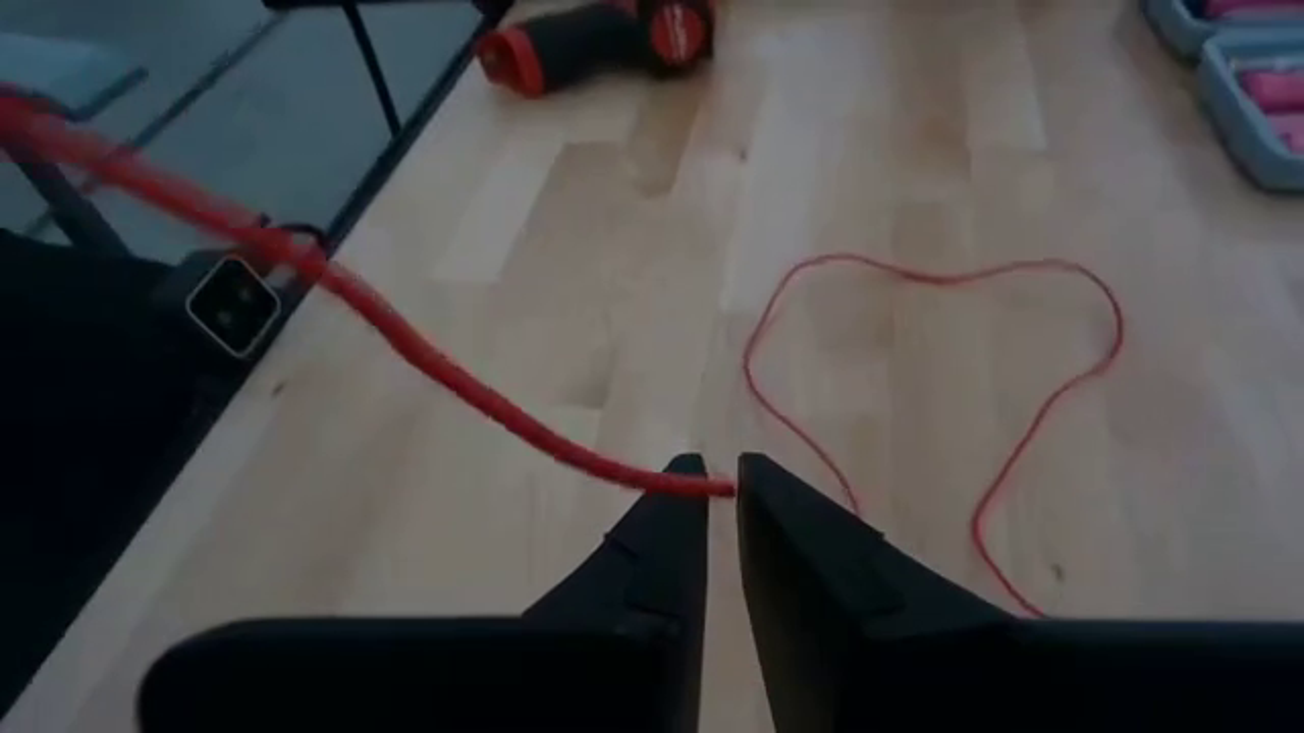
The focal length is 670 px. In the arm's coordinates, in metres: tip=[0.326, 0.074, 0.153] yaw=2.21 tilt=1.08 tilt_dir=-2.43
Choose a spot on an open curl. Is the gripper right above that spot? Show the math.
Open curl: at (958, 387)
Spot straight below the gripper: (742, 716)
Error right in the picture: about 0.105 m
Error up in the picture: about 0.128 m
Picture right, in the arm's axes = (cos(yaw), sin(yaw)) = (cos(2.21), sin(2.21)) = (-0.597, 0.803)
Picture up, in the arm's axes = (-sin(yaw), cos(yaw)) = (-0.803, -0.597)
Move = error right * picture right + error up * picture up = 0.105 * (-0.597, 0.803) + 0.128 * (-0.803, -0.597) = (-0.165, 0.008) m
New position = tip + move = (0.326, 0.074) + (-0.165, 0.008) = (0.161, 0.082) m
Length of the move = sqrt((-0.165)^2 + 0.008^2) = 0.165 m
Lined up (within 0.02 m)? 0.165 >= 0.02, so no
